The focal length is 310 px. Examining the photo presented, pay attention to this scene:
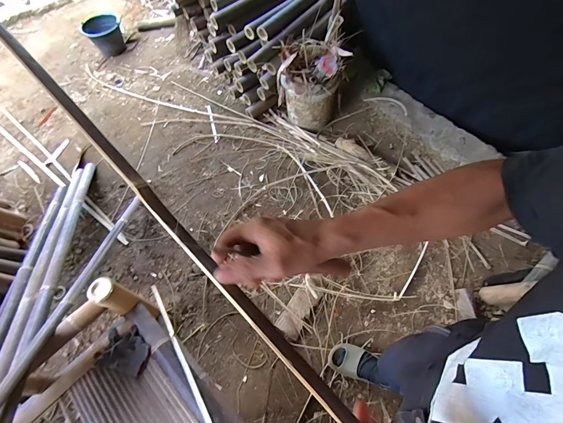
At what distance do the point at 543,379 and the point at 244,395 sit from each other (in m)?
1.15

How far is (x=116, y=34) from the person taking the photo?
2223mm

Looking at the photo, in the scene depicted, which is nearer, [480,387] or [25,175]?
[480,387]

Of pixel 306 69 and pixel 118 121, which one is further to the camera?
pixel 118 121

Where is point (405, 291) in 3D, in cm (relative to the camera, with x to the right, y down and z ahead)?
(53.3, 34.4, 134.4)

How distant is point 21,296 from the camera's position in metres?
1.06

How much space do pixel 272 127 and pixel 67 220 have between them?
3.731 ft

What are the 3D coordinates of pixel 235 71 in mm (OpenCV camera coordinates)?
(-268, -806, 1804)

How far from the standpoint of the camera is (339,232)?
0.33 meters

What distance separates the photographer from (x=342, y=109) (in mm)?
1822

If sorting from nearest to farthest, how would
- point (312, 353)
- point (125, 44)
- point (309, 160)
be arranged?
1. point (312, 353)
2. point (309, 160)
3. point (125, 44)

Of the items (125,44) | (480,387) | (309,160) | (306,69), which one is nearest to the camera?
(480,387)

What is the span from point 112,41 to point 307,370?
2.64 m

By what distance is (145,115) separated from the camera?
1.95m

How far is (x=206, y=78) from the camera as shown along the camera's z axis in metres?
2.06

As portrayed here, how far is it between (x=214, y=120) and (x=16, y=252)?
3.966ft

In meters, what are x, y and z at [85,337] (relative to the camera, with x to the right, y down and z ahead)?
(-0.847, 0.544, 1.350)

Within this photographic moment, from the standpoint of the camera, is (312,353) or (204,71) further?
(204,71)

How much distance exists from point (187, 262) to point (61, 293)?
22.76 inches

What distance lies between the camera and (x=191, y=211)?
163.2cm

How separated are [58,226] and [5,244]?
36.3cm

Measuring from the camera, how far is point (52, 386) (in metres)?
0.95

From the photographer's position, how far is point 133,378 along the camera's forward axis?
0.96 metres
